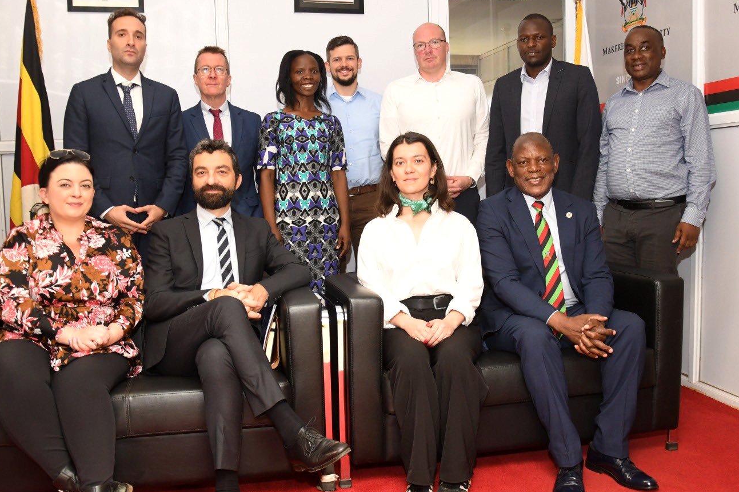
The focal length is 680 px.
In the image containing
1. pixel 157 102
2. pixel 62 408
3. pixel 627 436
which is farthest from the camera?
pixel 157 102

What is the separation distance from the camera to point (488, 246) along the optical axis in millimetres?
2870

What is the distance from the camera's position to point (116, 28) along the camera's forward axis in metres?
3.21

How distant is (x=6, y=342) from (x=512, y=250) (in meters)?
1.97

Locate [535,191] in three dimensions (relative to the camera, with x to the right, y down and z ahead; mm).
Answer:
(705, -233, 2902)

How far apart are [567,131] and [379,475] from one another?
206 centimetres

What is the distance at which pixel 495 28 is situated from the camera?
4720 millimetres

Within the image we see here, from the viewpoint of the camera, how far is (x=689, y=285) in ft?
12.3

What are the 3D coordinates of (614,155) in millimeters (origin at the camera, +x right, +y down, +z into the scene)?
(1262, -467, 3549)

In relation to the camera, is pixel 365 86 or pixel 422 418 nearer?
pixel 422 418

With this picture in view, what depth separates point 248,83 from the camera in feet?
14.0

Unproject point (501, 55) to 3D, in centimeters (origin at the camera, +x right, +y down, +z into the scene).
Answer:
(93, -134, 479)

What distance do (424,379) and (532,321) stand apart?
538 mm

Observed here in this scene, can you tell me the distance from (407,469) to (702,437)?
4.70ft

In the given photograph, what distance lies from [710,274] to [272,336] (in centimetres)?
238

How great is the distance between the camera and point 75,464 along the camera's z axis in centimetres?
212

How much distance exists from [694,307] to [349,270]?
1.99 metres

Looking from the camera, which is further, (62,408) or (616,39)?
(616,39)

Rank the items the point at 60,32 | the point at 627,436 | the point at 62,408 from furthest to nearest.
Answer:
1. the point at 60,32
2. the point at 627,436
3. the point at 62,408

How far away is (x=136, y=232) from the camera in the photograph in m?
3.16

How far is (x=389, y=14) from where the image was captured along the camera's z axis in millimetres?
4477

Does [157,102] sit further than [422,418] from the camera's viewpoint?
Yes

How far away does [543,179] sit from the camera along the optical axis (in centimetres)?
289
